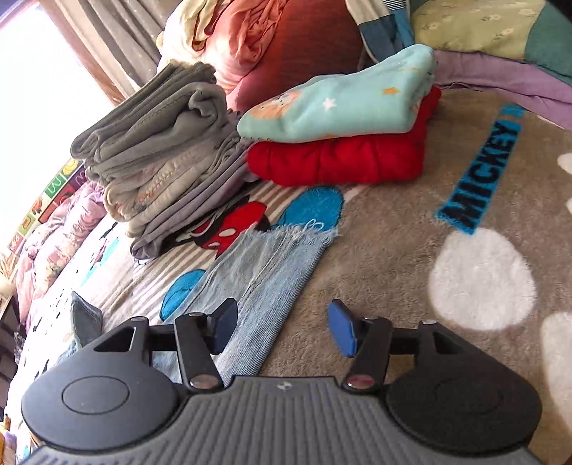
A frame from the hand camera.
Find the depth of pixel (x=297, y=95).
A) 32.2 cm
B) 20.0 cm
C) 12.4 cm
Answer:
B
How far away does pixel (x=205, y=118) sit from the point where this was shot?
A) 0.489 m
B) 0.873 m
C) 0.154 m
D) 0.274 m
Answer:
D
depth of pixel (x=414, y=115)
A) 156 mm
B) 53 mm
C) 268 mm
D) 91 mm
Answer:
A
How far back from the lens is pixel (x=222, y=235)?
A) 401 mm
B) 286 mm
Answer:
B
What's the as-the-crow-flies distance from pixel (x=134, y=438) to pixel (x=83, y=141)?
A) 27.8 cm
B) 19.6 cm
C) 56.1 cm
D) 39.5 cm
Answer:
D
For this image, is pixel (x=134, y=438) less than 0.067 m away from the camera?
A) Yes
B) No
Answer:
A
